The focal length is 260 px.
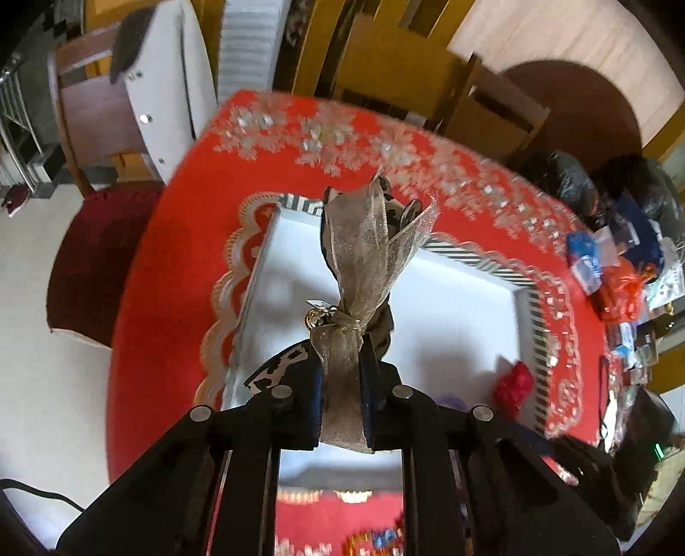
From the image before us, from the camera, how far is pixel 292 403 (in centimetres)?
7.6

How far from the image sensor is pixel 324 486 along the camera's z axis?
148 millimetres

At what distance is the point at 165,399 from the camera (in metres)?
0.155

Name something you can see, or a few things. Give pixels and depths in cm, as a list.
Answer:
- white tray [471,257]: 25.6 cm
- gauzy tan ribbon bow [373,240]: 11.5 cm

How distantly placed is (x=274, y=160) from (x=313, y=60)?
65.6cm

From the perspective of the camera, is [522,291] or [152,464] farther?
[522,291]

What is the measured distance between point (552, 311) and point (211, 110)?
2.757 ft

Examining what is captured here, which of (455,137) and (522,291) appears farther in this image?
(455,137)

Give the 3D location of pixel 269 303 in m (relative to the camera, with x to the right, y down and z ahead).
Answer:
(-0.057, 0.019, 0.209)

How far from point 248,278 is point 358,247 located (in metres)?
0.132

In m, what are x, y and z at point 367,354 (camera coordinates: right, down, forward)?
(0.011, 0.029, 0.101)

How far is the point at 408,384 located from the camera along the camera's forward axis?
0.213 meters

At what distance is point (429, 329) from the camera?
24.1cm

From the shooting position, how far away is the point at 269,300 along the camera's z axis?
0.687 feet

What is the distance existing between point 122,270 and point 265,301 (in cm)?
49.9

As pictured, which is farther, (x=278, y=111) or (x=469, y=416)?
(x=278, y=111)

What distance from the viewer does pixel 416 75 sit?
60.0 cm

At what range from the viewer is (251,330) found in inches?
7.61
